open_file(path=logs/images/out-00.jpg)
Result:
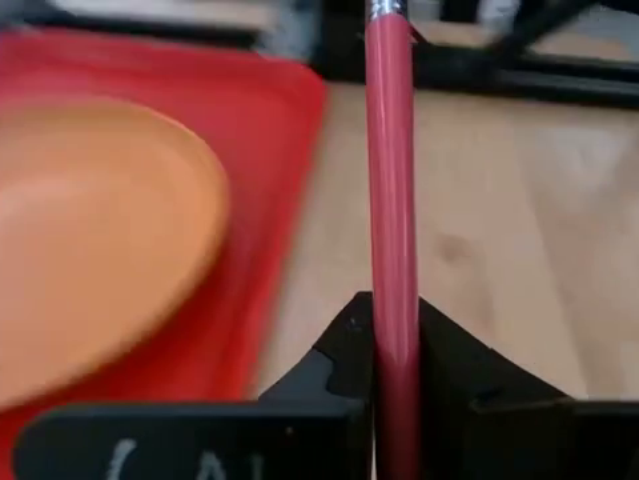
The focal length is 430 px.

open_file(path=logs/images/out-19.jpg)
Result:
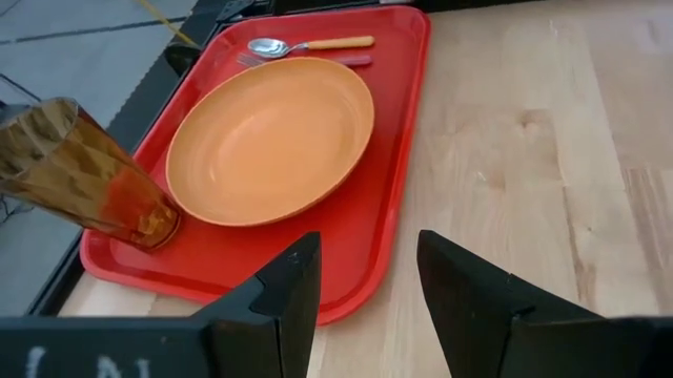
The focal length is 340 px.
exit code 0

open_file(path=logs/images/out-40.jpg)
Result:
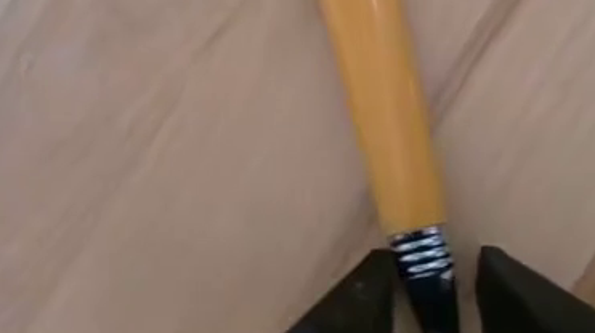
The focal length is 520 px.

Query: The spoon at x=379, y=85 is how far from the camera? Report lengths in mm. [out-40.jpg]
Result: Around 95 mm
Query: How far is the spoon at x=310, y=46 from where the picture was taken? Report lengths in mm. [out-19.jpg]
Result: Around 517 mm
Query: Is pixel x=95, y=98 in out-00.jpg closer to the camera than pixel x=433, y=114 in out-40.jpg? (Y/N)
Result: N
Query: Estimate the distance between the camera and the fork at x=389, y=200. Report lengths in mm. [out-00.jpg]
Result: Around 84 mm
